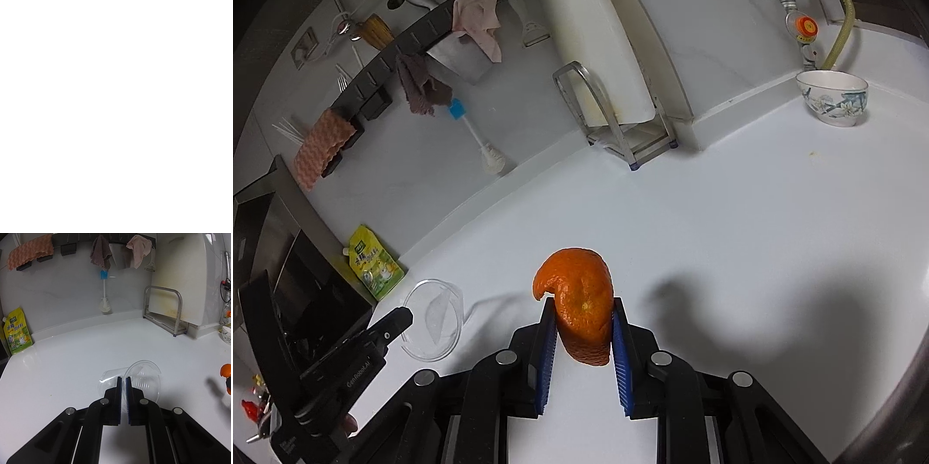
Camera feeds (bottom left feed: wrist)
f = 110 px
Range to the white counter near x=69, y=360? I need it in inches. 11.1 in
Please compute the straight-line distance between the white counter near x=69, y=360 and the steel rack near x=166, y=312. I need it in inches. 14.9 in
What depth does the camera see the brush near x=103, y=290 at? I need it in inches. 15.8 in
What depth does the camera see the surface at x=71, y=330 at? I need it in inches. 17.4 in
